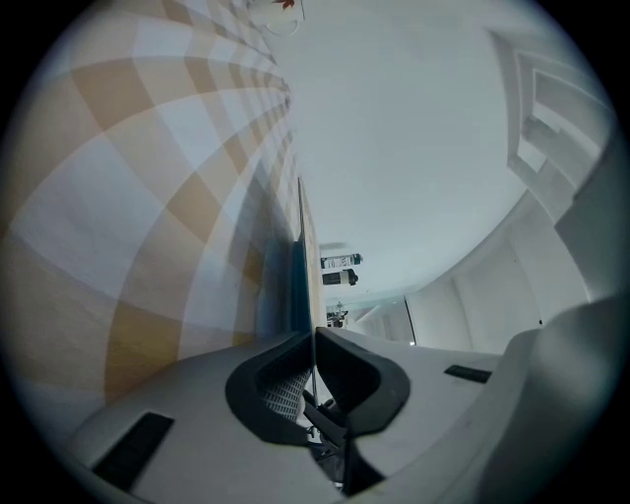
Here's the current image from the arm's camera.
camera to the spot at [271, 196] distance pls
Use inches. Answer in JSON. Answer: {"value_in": 7.6}
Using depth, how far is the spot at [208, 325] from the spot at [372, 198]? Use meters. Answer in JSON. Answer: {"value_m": 0.698}
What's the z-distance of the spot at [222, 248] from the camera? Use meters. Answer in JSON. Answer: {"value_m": 0.093}
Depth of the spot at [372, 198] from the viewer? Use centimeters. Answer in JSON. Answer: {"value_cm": 62.3}
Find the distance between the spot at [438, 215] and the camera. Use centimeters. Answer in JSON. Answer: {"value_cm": 71.6}
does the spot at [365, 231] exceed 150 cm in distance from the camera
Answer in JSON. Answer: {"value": false}
